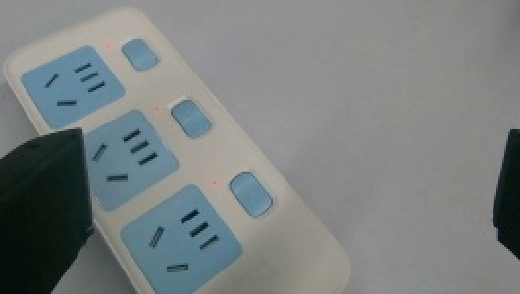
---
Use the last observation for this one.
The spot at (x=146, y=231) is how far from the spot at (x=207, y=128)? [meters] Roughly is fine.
0.05m
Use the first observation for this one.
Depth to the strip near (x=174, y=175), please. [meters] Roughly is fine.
0.17m
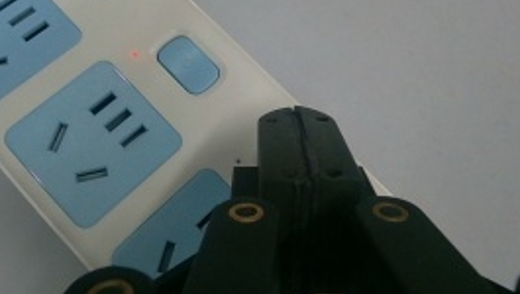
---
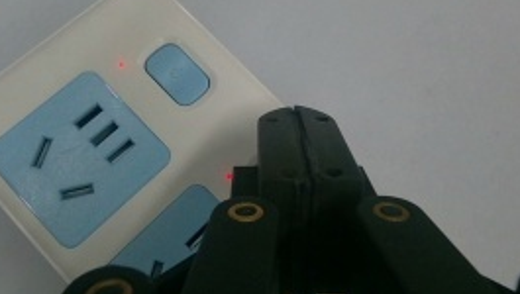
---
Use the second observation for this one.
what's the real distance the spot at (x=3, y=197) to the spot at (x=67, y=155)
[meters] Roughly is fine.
0.04m
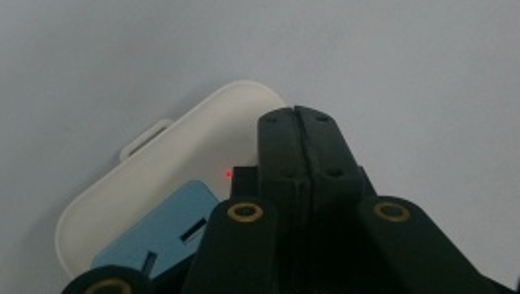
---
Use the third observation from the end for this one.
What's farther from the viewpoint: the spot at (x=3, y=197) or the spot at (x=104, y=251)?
The spot at (x=3, y=197)
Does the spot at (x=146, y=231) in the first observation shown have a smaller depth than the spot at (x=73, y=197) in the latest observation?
No
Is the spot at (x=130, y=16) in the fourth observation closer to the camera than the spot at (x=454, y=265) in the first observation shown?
Yes
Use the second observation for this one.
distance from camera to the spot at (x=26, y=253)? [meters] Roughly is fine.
0.13m
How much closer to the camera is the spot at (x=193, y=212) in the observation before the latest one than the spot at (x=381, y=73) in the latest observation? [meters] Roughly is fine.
0.04m
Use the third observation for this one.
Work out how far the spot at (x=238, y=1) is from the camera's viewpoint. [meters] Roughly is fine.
0.16m
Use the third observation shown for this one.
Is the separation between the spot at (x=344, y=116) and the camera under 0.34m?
Yes
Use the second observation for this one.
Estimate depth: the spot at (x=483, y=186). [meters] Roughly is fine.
0.16m
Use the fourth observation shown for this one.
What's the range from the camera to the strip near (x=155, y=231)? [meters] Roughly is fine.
0.11m
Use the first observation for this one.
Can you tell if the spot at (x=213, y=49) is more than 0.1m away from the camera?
Yes
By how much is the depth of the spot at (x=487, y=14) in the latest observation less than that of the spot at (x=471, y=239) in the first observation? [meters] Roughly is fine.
0.05m
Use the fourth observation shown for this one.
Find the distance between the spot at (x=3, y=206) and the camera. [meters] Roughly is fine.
0.13m
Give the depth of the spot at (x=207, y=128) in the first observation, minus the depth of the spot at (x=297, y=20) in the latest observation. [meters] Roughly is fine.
0.03m
